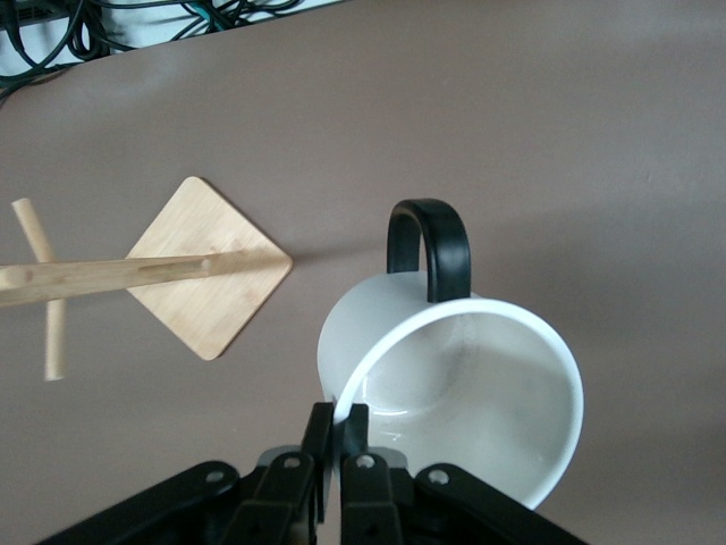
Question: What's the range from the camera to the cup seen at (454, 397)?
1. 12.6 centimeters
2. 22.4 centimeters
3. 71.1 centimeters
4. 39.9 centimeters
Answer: 2

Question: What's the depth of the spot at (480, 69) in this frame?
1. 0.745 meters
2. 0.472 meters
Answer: 2

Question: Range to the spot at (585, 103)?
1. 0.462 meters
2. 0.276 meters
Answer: 1

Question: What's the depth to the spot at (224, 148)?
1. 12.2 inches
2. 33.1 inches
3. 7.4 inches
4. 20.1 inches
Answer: 4

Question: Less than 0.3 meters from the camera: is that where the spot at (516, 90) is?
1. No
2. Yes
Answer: 1

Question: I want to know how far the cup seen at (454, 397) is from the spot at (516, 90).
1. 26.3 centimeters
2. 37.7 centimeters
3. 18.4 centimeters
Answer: 2

